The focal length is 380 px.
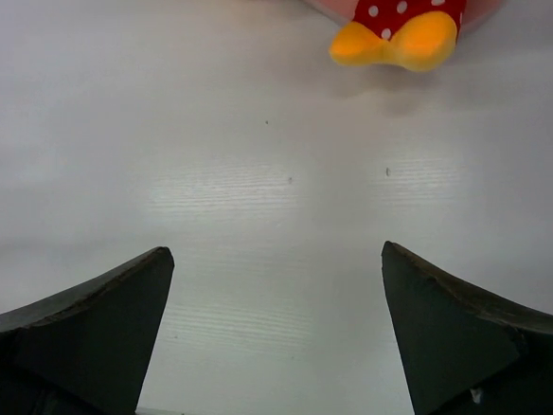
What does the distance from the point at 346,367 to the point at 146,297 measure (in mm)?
270

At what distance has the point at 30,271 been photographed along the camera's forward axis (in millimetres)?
450

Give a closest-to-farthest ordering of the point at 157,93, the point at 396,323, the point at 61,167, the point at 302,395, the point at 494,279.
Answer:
the point at 396,323 → the point at 494,279 → the point at 302,395 → the point at 157,93 → the point at 61,167

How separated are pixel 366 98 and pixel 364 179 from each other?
2.97 inches

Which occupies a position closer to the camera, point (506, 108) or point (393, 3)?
point (393, 3)

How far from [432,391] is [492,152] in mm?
276

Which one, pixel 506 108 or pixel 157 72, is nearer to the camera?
pixel 506 108

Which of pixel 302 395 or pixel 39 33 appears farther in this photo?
pixel 39 33

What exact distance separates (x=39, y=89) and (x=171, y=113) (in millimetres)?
185

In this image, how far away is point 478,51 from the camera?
31.6cm

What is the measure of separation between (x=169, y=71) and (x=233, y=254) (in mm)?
206

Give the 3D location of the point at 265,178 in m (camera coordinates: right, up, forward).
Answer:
(-0.011, 0.028, 0.369)

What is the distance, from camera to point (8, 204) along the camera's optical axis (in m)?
0.46

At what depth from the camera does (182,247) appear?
393 mm

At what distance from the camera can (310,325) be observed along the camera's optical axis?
35.3 centimetres

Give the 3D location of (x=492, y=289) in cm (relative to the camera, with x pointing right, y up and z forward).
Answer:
(18.3, -6.9, 30.9)

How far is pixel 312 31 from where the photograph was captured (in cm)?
35.8

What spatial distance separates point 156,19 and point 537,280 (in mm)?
450

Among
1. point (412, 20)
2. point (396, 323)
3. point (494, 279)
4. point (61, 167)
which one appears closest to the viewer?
point (396, 323)

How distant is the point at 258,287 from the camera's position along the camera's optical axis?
14.50 inches

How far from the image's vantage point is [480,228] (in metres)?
0.31

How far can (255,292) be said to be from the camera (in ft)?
1.21

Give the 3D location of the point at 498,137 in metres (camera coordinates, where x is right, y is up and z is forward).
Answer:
(0.189, 0.059, 0.310)
